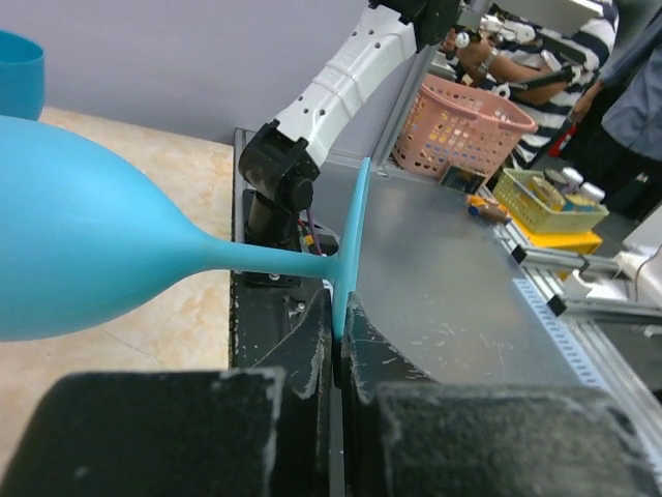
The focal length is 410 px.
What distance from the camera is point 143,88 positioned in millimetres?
686

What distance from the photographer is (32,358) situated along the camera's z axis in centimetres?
34.0

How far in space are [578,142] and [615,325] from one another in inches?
168.27

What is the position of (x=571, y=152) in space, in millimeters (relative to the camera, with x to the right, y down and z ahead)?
(2504, -1026, 4263)

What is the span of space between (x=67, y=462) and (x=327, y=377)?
4.8 centimetres

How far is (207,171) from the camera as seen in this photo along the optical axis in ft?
2.103

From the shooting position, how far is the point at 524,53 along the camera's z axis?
1.387 meters

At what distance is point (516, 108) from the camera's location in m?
0.931

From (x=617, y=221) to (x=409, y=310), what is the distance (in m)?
3.784

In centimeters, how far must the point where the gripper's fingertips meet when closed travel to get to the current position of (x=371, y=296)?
39.3

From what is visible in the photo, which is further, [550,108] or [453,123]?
[550,108]

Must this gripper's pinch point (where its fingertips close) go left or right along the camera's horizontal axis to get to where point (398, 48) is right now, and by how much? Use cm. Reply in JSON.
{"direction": "right", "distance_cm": 7.1}

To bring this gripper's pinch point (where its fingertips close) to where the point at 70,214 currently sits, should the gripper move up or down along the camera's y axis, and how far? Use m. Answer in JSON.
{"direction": "up", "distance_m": 0.029}

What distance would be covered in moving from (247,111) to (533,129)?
58.5cm

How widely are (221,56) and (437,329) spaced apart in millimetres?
560

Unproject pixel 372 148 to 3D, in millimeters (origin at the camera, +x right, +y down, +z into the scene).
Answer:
(76, -209, 842)

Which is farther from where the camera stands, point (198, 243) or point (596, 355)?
point (596, 355)

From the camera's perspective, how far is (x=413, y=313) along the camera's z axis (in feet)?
1.764

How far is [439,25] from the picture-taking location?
1.542 ft

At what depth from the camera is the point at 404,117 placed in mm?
794

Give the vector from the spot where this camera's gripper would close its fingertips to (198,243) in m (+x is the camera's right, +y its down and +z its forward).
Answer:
(-0.047, -0.021, -0.015)

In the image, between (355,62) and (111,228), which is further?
(355,62)

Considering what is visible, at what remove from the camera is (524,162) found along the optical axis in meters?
1.604

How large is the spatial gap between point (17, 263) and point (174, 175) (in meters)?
0.533

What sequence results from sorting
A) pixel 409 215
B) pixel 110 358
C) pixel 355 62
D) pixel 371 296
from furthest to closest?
pixel 409 215 > pixel 371 296 > pixel 355 62 > pixel 110 358

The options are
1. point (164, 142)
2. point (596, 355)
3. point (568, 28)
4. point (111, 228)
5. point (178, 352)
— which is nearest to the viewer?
point (111, 228)

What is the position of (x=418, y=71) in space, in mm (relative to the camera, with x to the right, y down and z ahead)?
(152, -327, 743)
